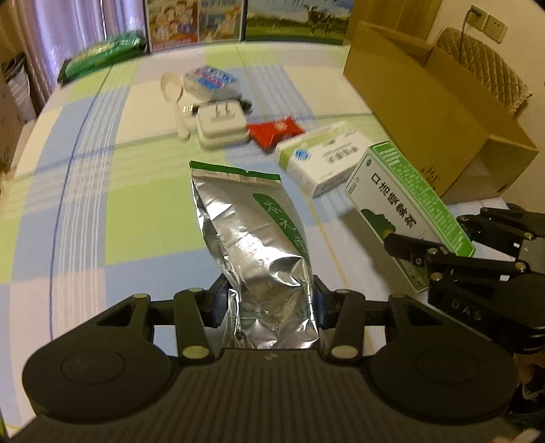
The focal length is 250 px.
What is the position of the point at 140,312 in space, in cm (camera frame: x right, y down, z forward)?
(-4.6, 3.3, 7.6)

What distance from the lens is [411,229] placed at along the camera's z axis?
16.6 cm

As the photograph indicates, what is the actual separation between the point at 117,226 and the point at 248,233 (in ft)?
0.574

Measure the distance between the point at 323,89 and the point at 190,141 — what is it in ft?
0.854

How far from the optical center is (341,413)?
0.040m

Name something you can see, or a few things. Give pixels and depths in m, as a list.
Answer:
- counter (143, 218): 0.239 m
- crinkled silver foil pouch (252, 239): 0.134 m

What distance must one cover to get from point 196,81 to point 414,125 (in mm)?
321

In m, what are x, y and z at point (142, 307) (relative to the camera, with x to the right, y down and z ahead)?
(-0.047, 0.032, 0.080)

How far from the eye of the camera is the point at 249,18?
44.4cm

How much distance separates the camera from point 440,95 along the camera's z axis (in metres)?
0.232

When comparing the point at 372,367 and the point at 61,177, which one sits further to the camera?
the point at 61,177

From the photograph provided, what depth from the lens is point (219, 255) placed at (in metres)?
0.135

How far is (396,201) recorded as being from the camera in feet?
0.564

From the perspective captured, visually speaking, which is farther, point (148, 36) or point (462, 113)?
point (148, 36)

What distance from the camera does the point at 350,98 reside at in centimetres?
40.4

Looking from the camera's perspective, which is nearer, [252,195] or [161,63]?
[252,195]

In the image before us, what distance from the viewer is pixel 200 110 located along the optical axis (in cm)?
29.4

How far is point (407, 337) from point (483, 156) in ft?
0.884
